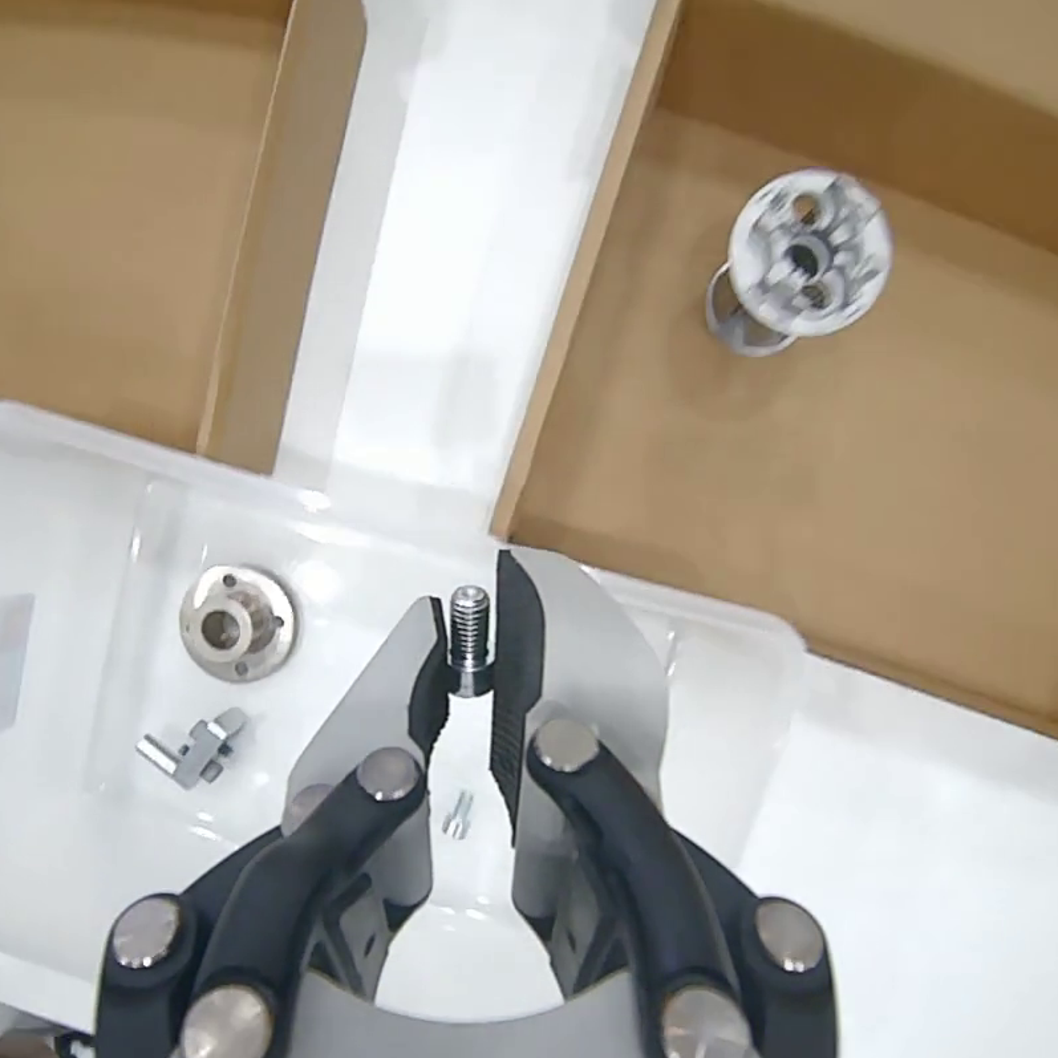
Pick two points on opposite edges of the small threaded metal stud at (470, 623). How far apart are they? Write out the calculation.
Physical size ≈ 2.1 cm
Edges: (470, 584), (470, 697)
Apparent size = 697 - 584 = 113 px
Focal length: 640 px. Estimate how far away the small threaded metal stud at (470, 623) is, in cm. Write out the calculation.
Depth = focal length * physical size / apparent size = 640 * 2.1 / 113 = 11.9 cm
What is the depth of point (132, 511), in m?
0.302
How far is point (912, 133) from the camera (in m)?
0.236
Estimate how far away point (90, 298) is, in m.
0.302
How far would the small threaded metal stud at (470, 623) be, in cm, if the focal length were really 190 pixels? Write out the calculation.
Depth = focal length * physical size / apparent size = 190 * 2.1 / 113 = 3.5 cm
